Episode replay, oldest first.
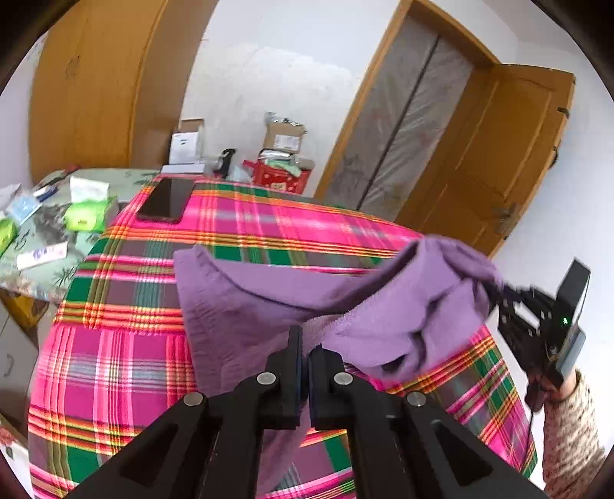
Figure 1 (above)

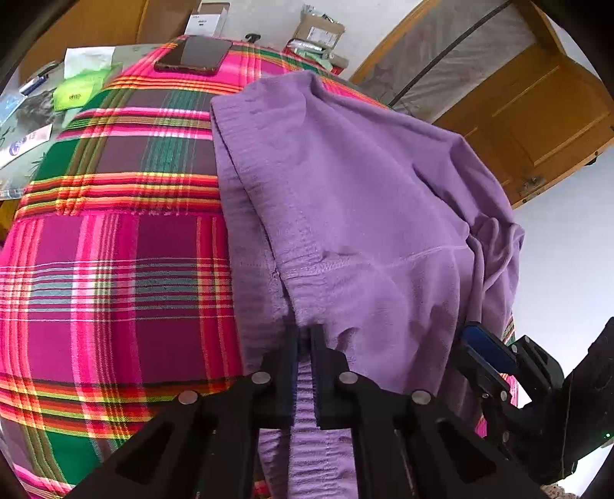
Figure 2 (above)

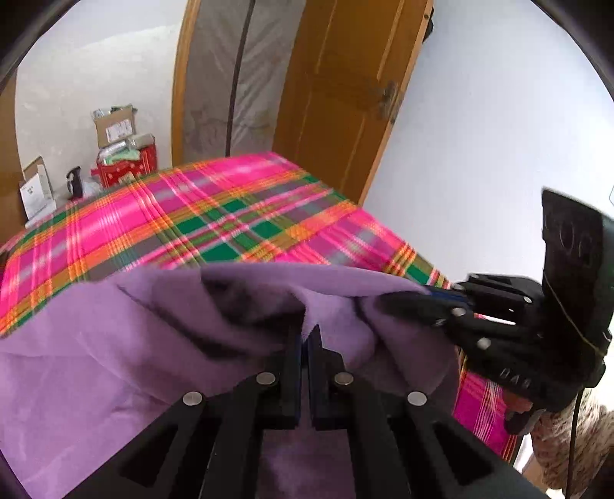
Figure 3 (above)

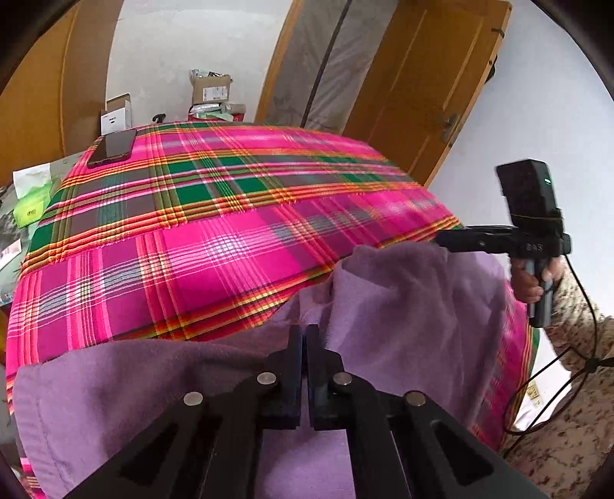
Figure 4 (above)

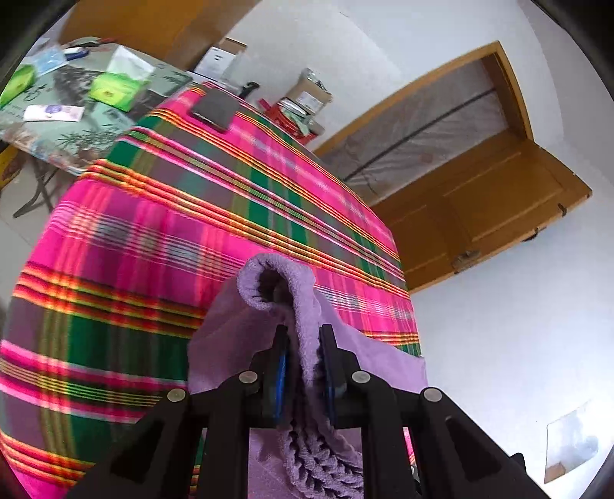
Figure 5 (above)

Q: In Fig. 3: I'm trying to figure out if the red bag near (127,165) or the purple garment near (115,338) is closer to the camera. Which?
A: The purple garment
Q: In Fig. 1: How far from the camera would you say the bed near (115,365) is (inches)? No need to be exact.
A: 6 inches
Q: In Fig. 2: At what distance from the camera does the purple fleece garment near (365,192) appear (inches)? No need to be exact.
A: 7 inches
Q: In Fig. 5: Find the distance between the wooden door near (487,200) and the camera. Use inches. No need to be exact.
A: 46 inches
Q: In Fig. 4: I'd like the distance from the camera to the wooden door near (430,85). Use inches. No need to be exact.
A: 36 inches
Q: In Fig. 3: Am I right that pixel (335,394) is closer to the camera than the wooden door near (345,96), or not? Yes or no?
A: Yes
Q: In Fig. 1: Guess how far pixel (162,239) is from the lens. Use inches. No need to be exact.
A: 12 inches
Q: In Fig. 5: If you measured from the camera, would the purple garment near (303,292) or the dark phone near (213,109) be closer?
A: The purple garment
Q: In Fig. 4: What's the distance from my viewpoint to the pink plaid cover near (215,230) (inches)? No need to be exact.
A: 9 inches
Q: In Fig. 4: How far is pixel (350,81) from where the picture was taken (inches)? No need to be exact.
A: 57 inches
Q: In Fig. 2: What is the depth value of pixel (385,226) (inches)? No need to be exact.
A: 7 inches
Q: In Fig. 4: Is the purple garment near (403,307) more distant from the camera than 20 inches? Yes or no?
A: No
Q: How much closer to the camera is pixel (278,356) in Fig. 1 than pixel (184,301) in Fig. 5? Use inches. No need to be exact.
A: 4 inches
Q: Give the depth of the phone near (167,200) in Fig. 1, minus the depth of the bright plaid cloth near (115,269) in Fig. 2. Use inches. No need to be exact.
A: 10 inches
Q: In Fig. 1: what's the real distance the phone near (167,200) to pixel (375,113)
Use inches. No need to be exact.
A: 63 inches
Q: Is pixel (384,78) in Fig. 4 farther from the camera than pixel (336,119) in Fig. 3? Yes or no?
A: Yes
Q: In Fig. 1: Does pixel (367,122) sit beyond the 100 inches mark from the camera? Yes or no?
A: No
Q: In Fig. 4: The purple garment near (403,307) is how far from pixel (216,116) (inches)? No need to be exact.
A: 46 inches
